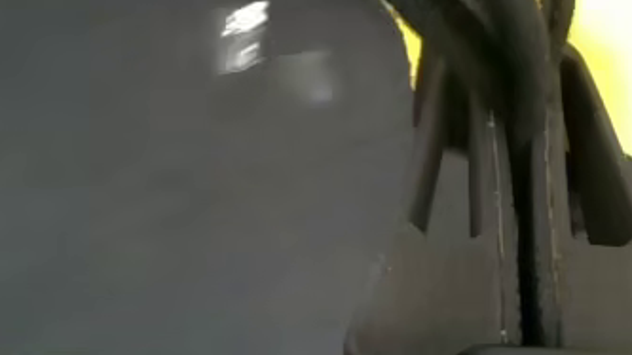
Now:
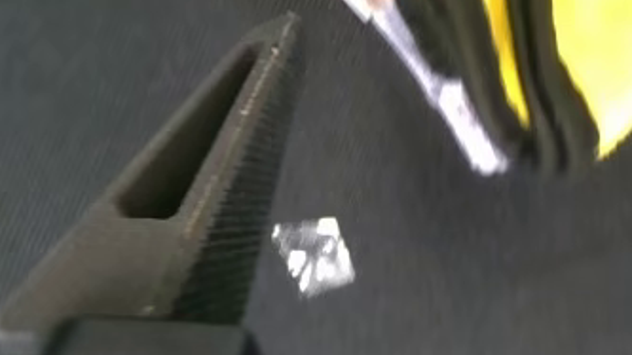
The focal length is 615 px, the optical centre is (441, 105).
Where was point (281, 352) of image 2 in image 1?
[283, 143]
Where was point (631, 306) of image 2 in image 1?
hidden
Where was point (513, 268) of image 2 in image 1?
hidden
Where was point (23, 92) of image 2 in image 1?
out of view
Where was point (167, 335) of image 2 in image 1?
on the gripper
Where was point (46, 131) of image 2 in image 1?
out of view
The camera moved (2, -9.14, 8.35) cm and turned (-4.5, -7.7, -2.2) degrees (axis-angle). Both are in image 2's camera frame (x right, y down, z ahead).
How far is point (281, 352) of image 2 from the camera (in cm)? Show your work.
Same point in image 1: (283, 143)
Lens distortion: small
With the camera's turn undone = (283, 143) rotated by (4.5, 7.7, 2.2) degrees = (368, 90)
Disparity in y = 90 - 352 = -262 px
Pixels from centre = 90 - 105 = -15 px
Depth = (focal length · move down - pixels from centre · move ahead) / disparity = (615 · (-9.14) - (-15) · 8.35) / (-262) = (-5621.1 - (-125.25)) / (-262) = -5495.85 / (-262) = 21.0 cm
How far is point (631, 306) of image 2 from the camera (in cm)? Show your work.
Same point in image 1: hidden, so can't triangulate
Estimated depth ≈ 23.7 cm
